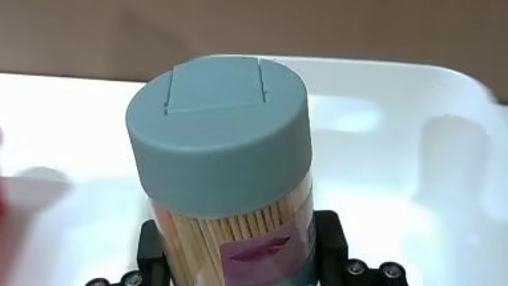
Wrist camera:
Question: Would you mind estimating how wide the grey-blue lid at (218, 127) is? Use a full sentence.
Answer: The grey-blue lid at (218, 127) is approximately 4.2 cm in width.

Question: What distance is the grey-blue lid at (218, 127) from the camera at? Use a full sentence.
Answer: From where the picture was taken, the grey-blue lid at (218, 127) is about 11.8 cm away.

